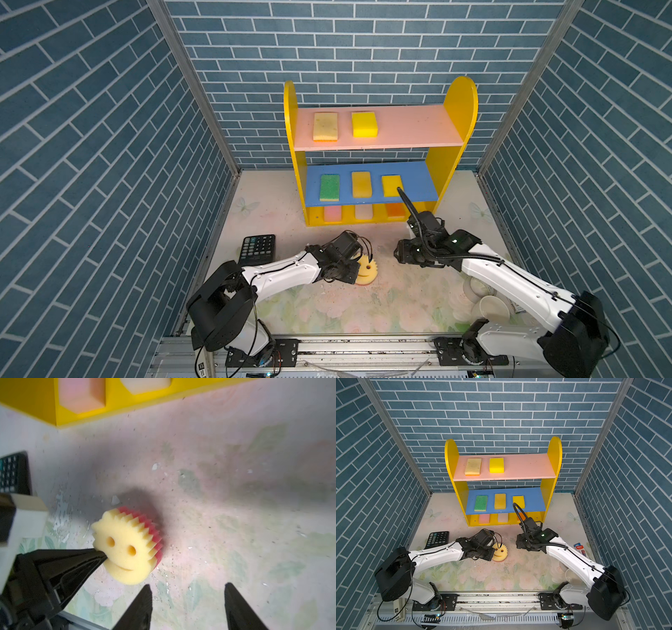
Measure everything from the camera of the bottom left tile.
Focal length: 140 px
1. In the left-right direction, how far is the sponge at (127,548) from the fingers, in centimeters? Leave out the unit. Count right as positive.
-8
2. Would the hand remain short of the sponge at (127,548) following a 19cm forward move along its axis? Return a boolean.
False
